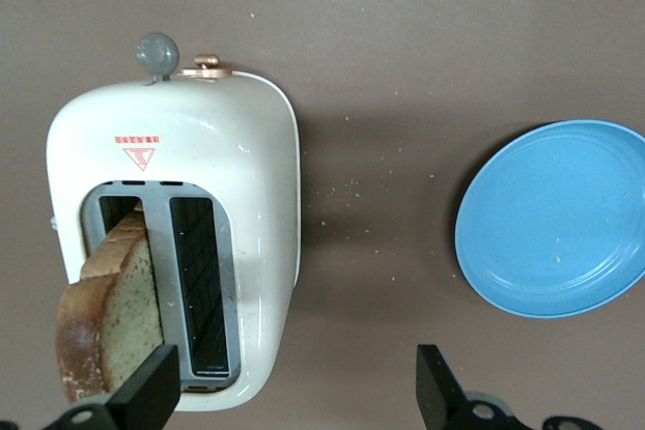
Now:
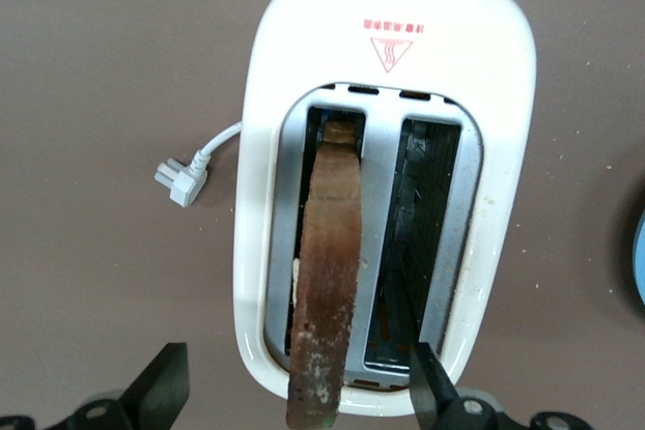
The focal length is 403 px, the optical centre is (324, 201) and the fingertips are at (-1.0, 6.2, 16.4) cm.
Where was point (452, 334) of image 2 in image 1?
[243, 347]
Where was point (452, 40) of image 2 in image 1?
[182, 144]
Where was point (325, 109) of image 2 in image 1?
[114, 196]
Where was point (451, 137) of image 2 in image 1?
[210, 207]
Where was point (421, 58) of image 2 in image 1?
[165, 158]
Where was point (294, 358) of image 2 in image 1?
[66, 394]
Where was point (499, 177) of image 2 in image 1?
[244, 234]
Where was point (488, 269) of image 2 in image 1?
[257, 298]
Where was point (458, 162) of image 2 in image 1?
[216, 225]
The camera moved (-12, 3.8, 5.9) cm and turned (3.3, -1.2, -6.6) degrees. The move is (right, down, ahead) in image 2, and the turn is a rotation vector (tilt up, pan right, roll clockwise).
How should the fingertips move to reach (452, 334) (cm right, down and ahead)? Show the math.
Same point in image 1: (243, 347)
Lens distortion: small
Corrected for the turn = (243, 347) rotated by (-3.3, 1.2, 6.6) degrees = (232, 363)
Disparity in x = 232 − 452 = -220 px
Pixels from centre = 232 − 324 = -92 px
Depth = (focal length × move right − pixels from centre × move ahead) ÷ disparity = (403 × (-12) − (-92) × 5.9) ÷ (-220) = (-4836 − (-542.8)) ÷ (-220) = -4293.2 ÷ (-220) = 19.5 cm
Right of the camera = (x − centre x) × depth ÷ focal length = (452 − 324) × 19.5 ÷ 403 = 6.2 cm
Down from the camera = (y − centre y) × depth ÷ focal length = (334 − 201) × 19.5 ÷ 403 = 6.4 cm
From the fingertips = (right, down, depth) − fingertips = (6.2, 6.4, 19.5) − (-1.0, 6.2, 16.4) = (7.2, 0.2, 3.1) cm
Between the fingers? no
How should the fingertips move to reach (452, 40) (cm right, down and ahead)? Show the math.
Same point in image 1: (182, 144)
Lens distortion: small
Corrected for the turn = (182, 144) rotated by (-3.3, 1.2, 6.6) degrees = (198, 153)
Disparity in x = 198 − 452 = -254 px
Pixels from centre = 198 − 324 = -126 px
Depth = (focal length × move right − pixels from centre × move ahead) ÷ disparity = (403 × (-12) − (-126) × 5.9) ÷ (-254) = (-4836 − (-743.4)) ÷ (-254) = -4092.6 ÷ (-254) = 16.1 cm
Right of the camera = (x − centre x) × depth ÷ focal length = (452 − 324) × 16.1 ÷ 403 = 5.1 cm
Down from the camera = (y − centre y) × depth ÷ focal length = (40 − 201) × 16.1 ÷ 403 = -6.4 cm
From the fingertips = (right, down, depth) − fingertips = (5.1, -6.4, 16.1) − (-1.0, 6.2, 16.4) = (6.1, -12.6, -0.3) cm
Between the fingers? no
